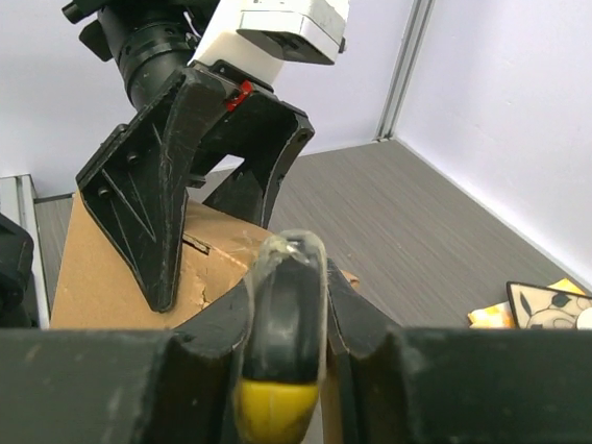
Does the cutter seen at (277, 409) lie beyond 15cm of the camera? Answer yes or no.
No

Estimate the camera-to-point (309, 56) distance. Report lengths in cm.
21.5

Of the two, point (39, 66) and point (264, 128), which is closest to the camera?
point (264, 128)

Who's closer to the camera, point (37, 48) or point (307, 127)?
point (307, 127)

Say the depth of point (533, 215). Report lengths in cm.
69.9

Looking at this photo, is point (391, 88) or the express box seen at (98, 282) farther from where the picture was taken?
point (391, 88)

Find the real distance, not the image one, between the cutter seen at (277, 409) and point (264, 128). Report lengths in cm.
21.1

